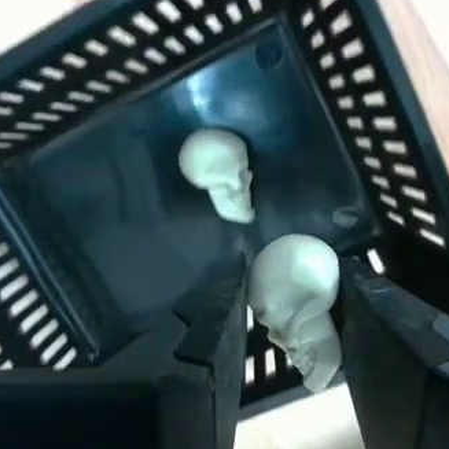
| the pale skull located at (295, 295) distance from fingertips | 0.012 meters. |
